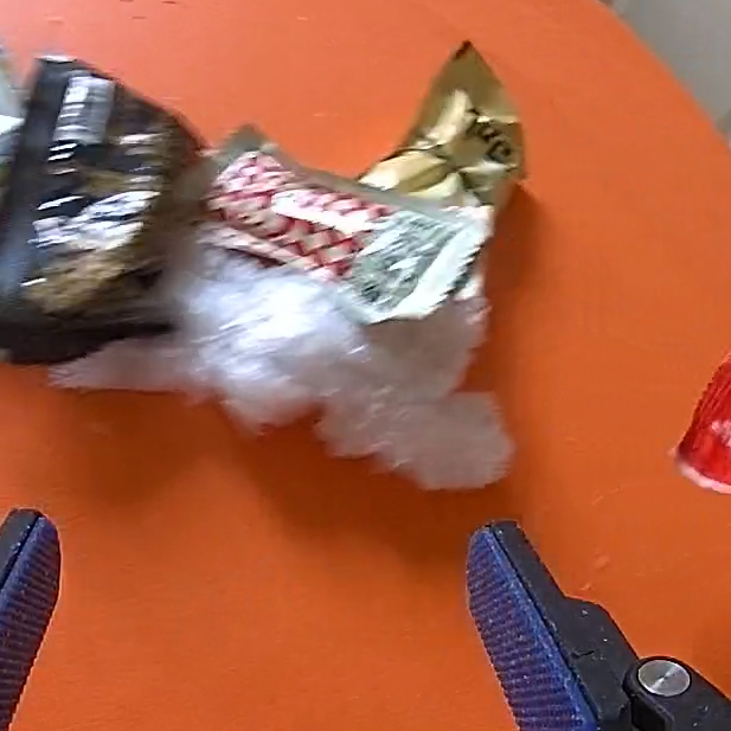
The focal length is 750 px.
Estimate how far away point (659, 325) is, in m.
0.285
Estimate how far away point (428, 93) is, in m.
0.275
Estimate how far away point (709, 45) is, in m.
0.796
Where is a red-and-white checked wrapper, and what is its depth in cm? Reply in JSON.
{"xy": [391, 255], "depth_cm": 18.9}
